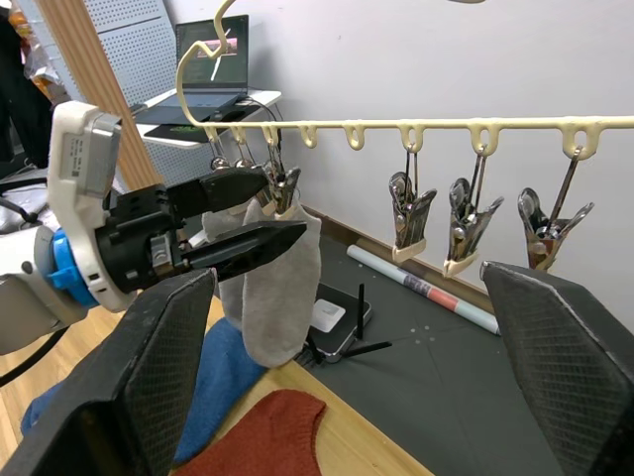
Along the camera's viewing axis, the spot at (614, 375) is 6.0 cm out.
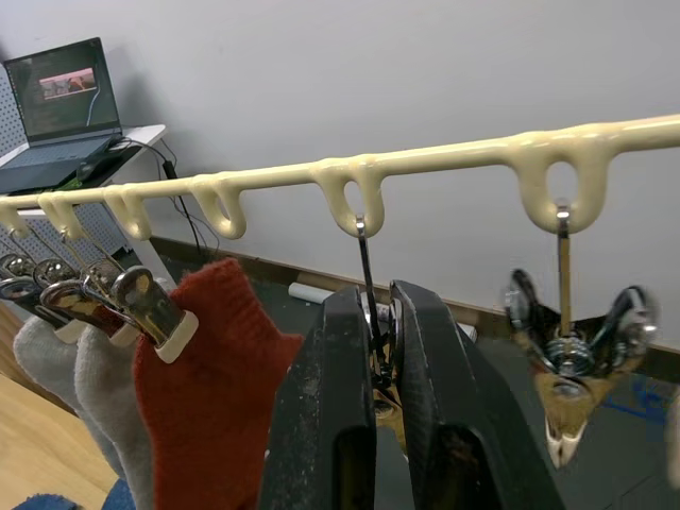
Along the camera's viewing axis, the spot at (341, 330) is 7.6 cm out.
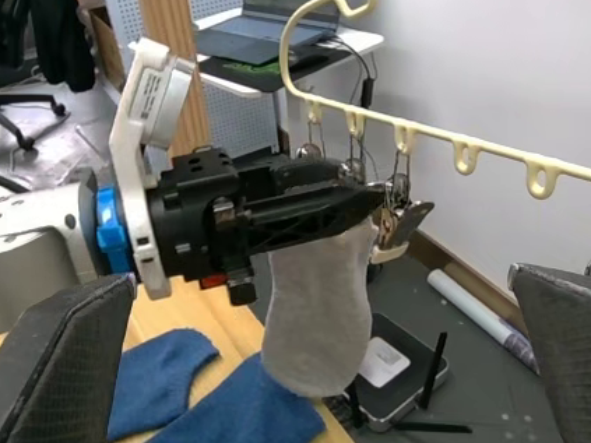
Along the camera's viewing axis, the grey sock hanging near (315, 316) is 37.5 cm out.
